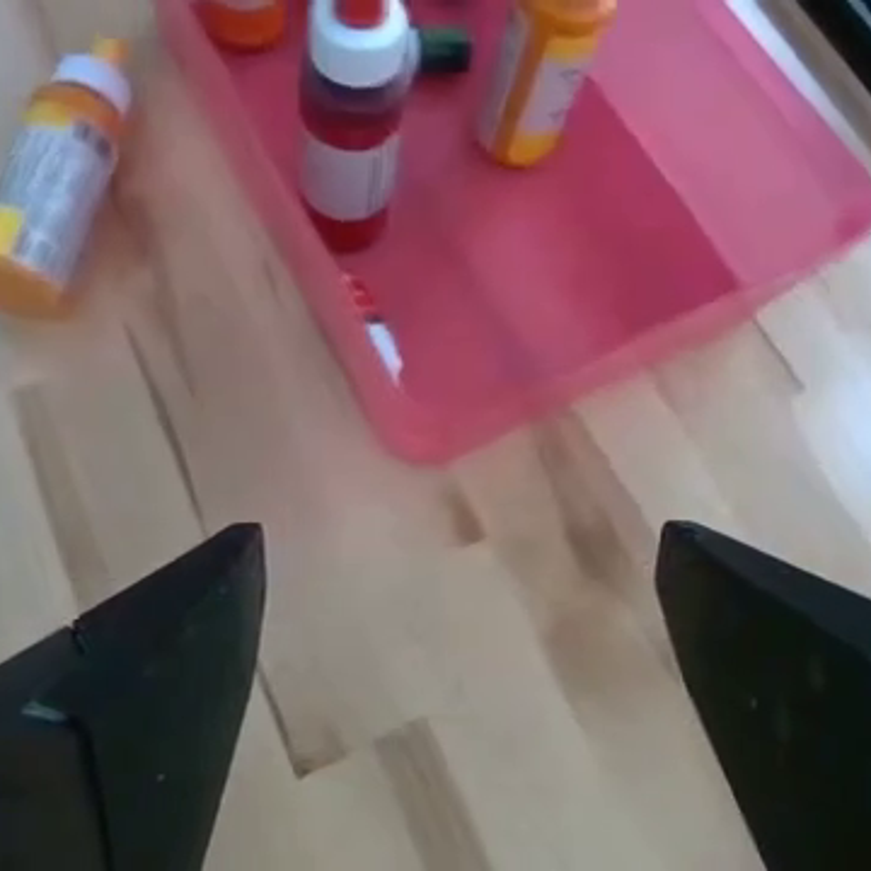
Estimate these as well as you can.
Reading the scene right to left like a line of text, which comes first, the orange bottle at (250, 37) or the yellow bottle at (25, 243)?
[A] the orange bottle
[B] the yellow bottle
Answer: A
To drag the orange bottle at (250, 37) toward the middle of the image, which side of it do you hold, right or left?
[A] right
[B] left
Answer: A
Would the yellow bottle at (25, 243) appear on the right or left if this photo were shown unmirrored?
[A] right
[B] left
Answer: B
